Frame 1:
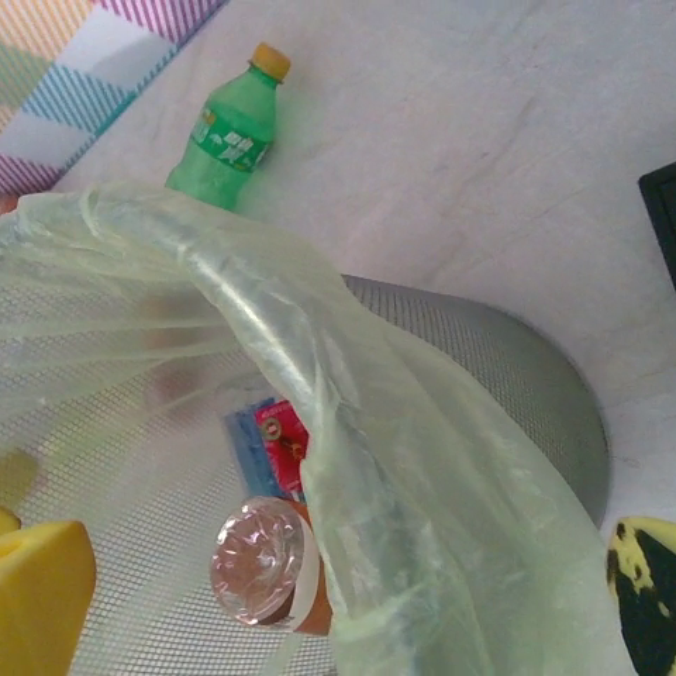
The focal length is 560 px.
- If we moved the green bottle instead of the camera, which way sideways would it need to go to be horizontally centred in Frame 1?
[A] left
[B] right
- B
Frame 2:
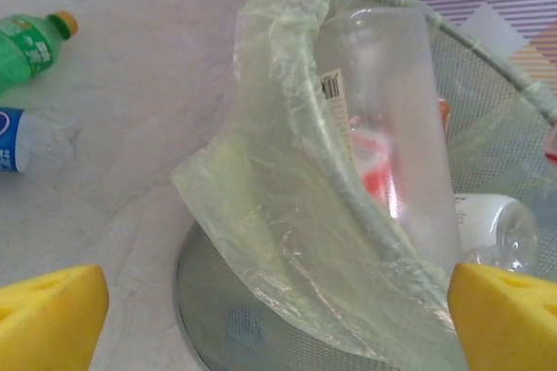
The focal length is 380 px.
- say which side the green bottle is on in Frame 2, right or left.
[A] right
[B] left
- B
